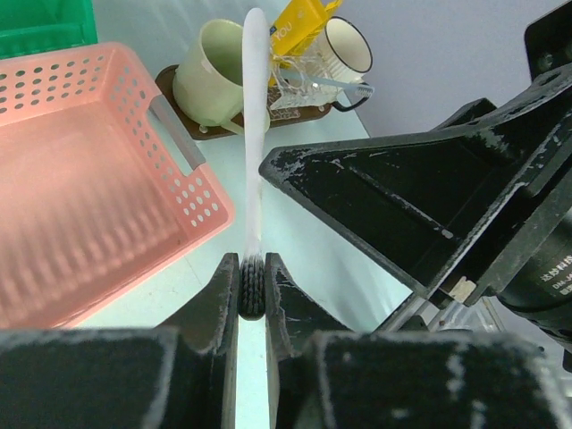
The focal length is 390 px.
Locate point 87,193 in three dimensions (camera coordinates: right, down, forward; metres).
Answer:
(-0.201, -0.021, 0.374)

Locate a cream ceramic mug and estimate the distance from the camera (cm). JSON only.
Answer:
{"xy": [212, 75], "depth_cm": 38.4}

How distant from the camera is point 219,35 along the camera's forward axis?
1.362ft

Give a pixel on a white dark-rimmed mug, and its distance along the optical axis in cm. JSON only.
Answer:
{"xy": [346, 46], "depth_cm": 55.6}

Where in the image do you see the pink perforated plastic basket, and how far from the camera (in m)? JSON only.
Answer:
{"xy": [13, 89], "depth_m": 0.319}

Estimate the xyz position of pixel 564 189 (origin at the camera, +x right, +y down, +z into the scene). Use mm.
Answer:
(102, -9, 148)

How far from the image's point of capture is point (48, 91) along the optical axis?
351 mm

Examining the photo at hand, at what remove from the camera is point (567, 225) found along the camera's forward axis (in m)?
0.164

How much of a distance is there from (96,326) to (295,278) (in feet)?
0.796

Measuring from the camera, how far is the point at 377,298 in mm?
577

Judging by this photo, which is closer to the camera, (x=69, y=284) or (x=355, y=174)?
(x=355, y=174)

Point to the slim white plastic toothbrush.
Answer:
(254,134)

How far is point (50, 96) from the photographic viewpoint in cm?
35.9

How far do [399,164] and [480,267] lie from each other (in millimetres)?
49

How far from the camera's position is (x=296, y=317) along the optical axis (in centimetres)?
8.4

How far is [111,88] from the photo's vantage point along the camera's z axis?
393mm

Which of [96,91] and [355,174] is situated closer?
[355,174]

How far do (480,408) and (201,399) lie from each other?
0.031 m

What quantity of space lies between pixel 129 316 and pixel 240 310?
316 mm

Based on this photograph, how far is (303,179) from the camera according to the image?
0.512ft

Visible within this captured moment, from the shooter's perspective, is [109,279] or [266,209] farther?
[266,209]
